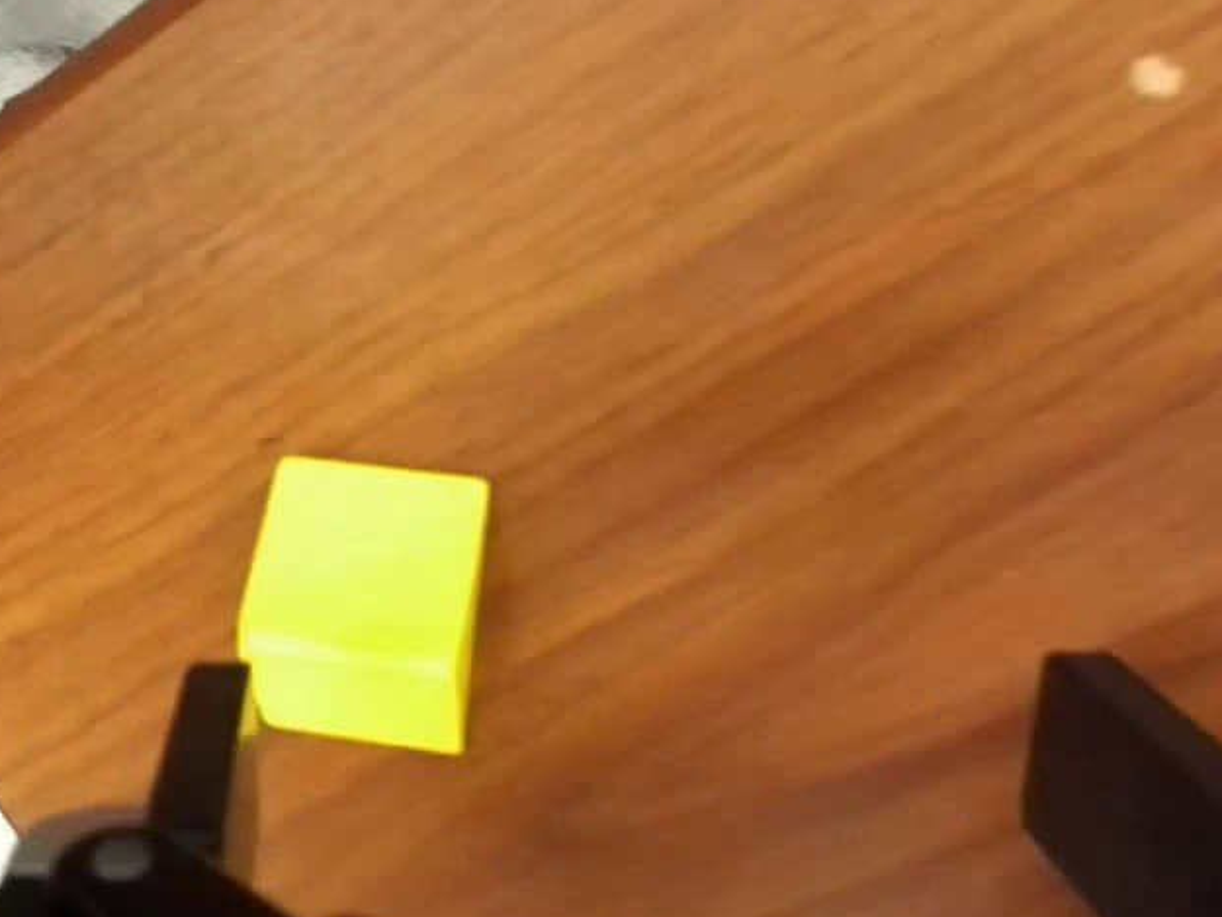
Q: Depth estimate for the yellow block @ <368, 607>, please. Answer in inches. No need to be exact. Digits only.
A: 7
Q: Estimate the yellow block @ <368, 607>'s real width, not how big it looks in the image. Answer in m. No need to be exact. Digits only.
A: 0.03
